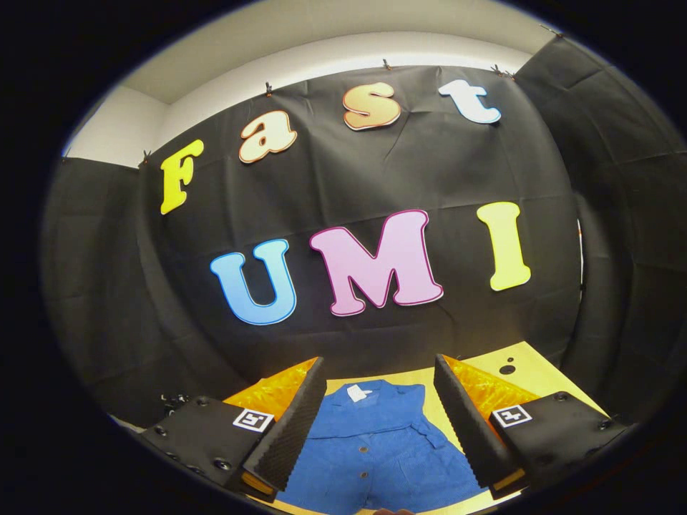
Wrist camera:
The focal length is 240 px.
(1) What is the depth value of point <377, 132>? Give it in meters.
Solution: 0.662 meters
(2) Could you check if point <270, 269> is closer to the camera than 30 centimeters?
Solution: No
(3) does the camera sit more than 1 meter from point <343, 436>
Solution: No
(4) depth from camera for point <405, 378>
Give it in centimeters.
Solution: 71.1 centimeters
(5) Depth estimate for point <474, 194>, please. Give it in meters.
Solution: 0.633 meters
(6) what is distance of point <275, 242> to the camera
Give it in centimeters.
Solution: 73.9 centimeters
